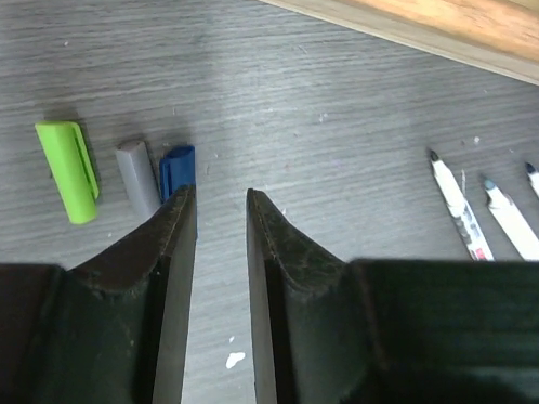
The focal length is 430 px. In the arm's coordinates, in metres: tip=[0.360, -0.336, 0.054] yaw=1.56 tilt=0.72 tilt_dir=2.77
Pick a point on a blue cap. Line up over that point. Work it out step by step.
Blue cap: at (178, 165)
Where the gripper would land: (195, 169)
Gap right in the picture ≈ -0.009 m
Gap up in the picture ≈ 0.005 m
Picture right, in the arm's axes = (cos(yaw), sin(yaw)) = (cos(1.56), sin(1.56)) = (0.011, 1.000)
Picture up, in the arm's axes = (-sin(yaw), cos(yaw)) = (-1.000, 0.011)
Move = gap right × picture right + gap up × picture up = -0.009 × (0.011, 1.000) + 0.005 × (-1.000, 0.011) = (-0.005, -0.009) m
New position = tip + move = (0.360, -0.336) + (-0.005, -0.009) = (0.355, -0.345) m
Length of the move = √((-0.005)² + (-0.009)²) = 0.010 m
Lined up already (within 0.02 m)? 0.010 < 0.02, so yes
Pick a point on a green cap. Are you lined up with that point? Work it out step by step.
Green cap: at (63, 141)
Where the gripper would land: (195, 169)
Gap right in the picture ≈ -0.052 m
Gap up in the picture ≈ 0.016 m
Picture right, in the arm's axes = (cos(yaw), sin(yaw)) = (cos(1.56), sin(1.56)) = (0.011, 1.000)
Picture up, in the arm's axes = (-sin(yaw), cos(yaw)) = (-1.000, 0.011)
Move = gap right × picture right + gap up × picture up = -0.052 × (0.011, 1.000) + 0.016 × (-1.000, 0.011) = (-0.017, -0.052) m
New position = tip + move = (0.360, -0.336) + (-0.017, -0.052) = (0.343, -0.388) m
Length of the move = √((-0.017)² + (-0.052)²) = 0.055 m
Lined up (within 0.02 m)? 0.055 ≥ 0.02, so no
